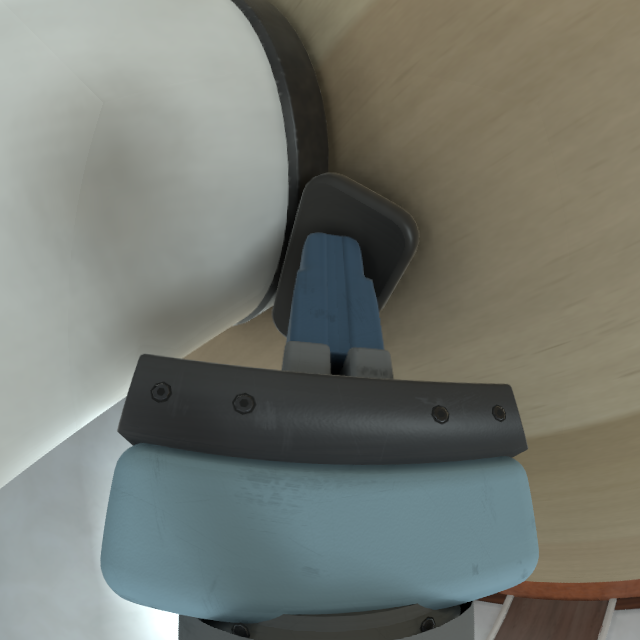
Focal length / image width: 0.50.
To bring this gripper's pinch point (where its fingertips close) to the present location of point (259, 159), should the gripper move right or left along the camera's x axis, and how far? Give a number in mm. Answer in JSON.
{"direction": "left", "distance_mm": 24}

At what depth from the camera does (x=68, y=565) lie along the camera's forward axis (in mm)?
858

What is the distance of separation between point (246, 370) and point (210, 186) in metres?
0.064

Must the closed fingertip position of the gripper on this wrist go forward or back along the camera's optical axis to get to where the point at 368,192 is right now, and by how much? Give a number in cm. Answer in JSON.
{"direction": "back", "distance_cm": 2.2}

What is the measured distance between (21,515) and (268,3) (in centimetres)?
187.6

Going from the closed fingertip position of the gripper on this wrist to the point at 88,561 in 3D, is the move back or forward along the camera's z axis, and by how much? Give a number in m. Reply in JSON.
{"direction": "forward", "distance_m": 0.800}

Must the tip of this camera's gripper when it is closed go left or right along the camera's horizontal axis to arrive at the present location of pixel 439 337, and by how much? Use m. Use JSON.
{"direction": "right", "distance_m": 0.055}

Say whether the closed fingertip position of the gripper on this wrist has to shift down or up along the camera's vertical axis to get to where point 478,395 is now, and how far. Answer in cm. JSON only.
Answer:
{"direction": "down", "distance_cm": 3.9}

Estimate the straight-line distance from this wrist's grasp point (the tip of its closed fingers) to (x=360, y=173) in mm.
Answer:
47

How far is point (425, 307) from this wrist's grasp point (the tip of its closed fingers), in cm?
5.1

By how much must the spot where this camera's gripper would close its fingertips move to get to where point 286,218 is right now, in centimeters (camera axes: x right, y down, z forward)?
(-1.6, -2.4, 0.4)

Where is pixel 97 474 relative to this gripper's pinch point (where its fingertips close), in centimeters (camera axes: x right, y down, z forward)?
(-105.8, 75.3, 101.3)

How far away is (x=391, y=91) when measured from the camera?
10.2cm

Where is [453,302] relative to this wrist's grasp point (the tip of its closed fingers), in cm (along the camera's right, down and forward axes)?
(5.7, 1.2, 0.3)

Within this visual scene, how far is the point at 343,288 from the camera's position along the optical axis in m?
0.098

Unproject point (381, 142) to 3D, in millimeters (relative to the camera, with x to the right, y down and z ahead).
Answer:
(25, -73, 117)

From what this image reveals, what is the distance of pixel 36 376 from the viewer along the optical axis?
69 millimetres

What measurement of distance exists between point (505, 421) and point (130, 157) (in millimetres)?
121

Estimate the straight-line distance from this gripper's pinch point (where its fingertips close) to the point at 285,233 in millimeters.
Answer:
27

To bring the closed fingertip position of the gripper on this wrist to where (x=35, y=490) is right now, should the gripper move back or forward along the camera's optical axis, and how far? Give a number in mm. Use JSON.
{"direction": "forward", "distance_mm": 791}
